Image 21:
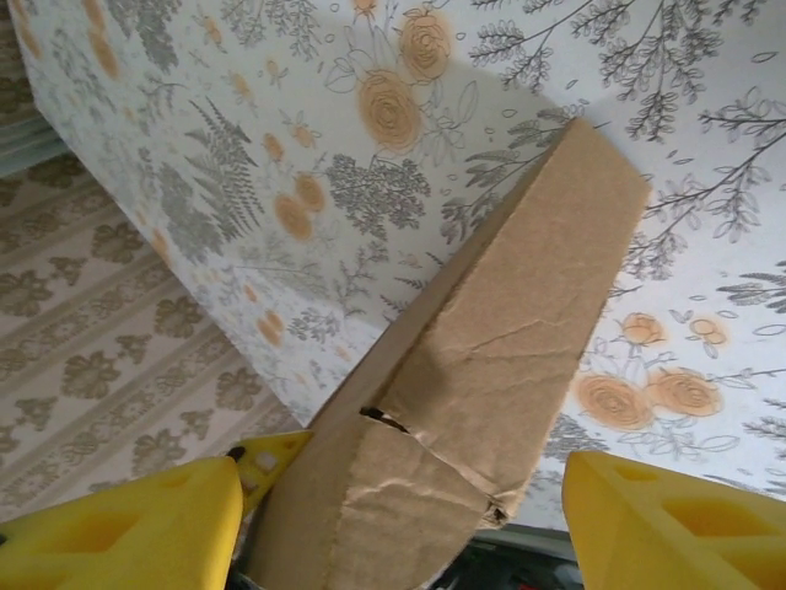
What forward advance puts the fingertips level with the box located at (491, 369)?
28 millimeters
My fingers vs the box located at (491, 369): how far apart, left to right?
right: 22 millimeters
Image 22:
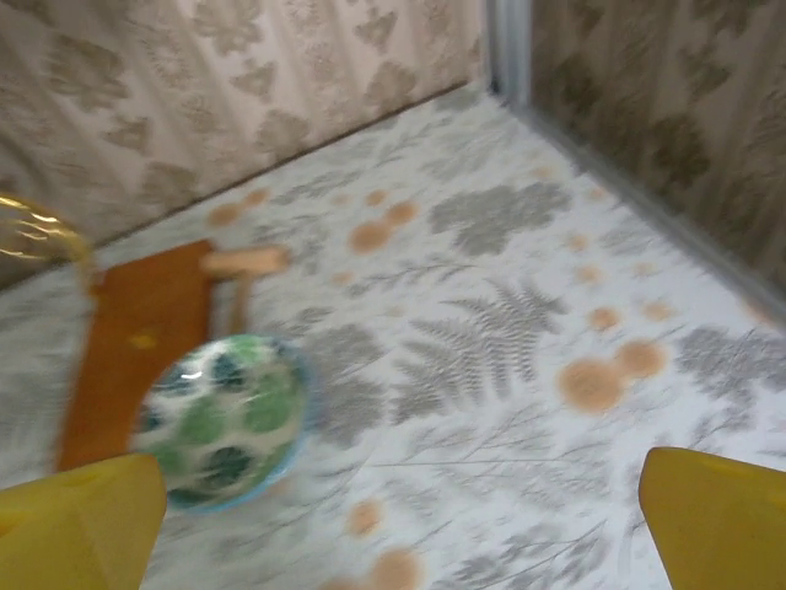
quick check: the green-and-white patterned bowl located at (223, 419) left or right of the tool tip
left
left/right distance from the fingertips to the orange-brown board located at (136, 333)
left: 229 millimeters
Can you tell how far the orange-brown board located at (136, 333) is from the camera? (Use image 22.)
421 millimeters
